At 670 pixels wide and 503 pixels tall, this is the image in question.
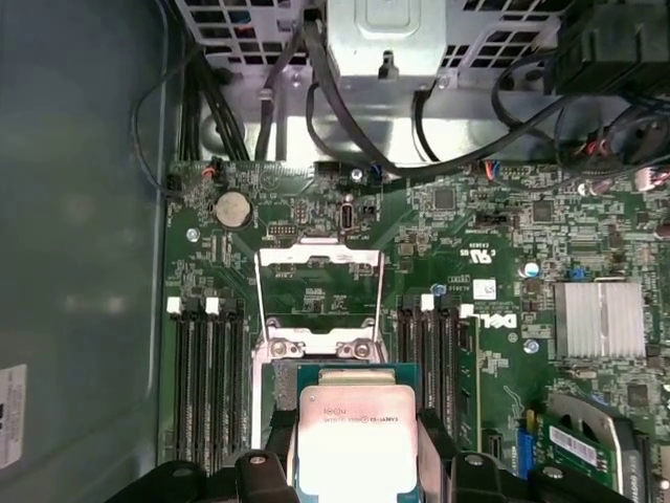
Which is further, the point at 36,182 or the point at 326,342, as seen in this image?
the point at 326,342

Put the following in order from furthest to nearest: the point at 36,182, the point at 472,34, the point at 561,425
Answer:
the point at 472,34, the point at 561,425, the point at 36,182

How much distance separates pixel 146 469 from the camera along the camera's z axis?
8.76 inches

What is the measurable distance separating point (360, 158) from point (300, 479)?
17.7 cm

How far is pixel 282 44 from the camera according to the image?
234mm

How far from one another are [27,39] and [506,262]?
23.8 centimetres

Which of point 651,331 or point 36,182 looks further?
point 651,331

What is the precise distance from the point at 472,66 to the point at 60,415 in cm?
27.7

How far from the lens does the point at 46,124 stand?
14.2 cm

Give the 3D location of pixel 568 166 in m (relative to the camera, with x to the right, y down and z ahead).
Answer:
(0.138, -0.053, 0.241)

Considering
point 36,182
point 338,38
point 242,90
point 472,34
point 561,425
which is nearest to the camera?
point 36,182

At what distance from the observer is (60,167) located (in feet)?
0.490

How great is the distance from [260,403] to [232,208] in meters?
0.111

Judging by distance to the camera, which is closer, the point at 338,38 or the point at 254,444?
the point at 338,38

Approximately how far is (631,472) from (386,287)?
0.134 m

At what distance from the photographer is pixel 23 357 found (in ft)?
0.433

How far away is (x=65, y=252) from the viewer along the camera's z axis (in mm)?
153

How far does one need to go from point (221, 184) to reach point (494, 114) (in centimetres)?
17.6

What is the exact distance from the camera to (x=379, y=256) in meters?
0.240

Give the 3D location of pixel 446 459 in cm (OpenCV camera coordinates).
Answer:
(3.1, 5.5, 11.2)

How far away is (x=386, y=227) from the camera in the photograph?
0.242 meters

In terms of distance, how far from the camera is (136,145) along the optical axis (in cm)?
20.3

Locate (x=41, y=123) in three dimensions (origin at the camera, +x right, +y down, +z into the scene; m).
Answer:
(-0.098, -0.045, 0.139)
